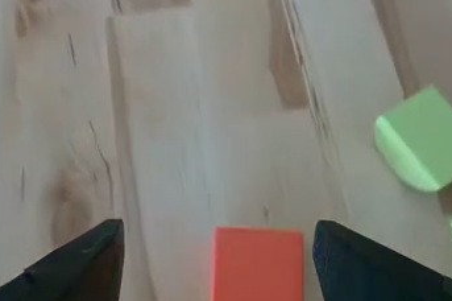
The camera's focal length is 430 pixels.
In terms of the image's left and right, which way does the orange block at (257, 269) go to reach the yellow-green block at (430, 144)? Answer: Right.
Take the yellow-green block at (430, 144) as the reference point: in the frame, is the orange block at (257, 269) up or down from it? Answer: Down.
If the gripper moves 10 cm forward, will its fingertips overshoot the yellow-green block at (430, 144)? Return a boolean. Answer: True
